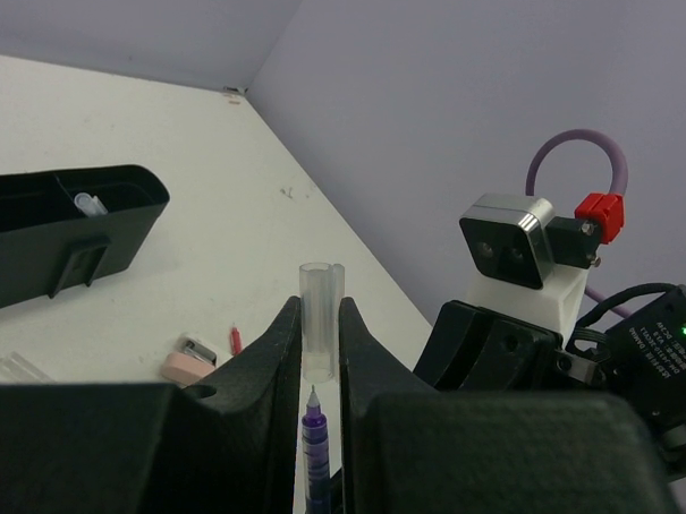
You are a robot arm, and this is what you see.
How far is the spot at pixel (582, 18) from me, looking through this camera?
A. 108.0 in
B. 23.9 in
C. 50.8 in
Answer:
B
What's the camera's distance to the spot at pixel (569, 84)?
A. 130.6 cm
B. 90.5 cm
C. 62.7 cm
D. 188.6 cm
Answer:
C
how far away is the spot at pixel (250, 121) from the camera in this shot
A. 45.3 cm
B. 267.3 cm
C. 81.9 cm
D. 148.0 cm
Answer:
C
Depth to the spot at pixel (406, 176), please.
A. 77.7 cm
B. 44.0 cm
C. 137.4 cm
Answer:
A
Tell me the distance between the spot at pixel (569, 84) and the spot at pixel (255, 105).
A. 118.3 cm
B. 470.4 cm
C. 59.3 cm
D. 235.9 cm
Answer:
C
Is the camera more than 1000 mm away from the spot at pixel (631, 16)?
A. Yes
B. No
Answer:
B
